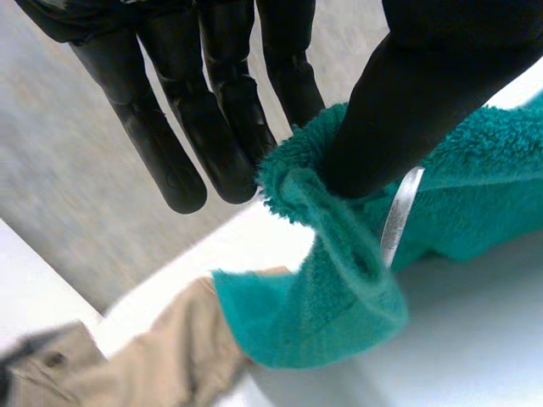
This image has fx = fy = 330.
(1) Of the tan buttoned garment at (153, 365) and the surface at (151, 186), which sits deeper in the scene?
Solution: The surface at (151, 186) is more distant.
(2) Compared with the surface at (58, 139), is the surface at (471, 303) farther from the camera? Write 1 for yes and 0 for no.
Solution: 0
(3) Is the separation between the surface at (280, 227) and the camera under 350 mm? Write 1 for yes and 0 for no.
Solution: 0
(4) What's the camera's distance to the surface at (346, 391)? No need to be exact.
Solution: Looks like 270 mm.
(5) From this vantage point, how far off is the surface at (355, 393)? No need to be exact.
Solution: 265 mm or so.
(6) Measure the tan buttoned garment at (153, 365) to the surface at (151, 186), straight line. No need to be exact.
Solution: Best guess: 438 mm.
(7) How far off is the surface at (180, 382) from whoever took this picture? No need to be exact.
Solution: 295 mm.
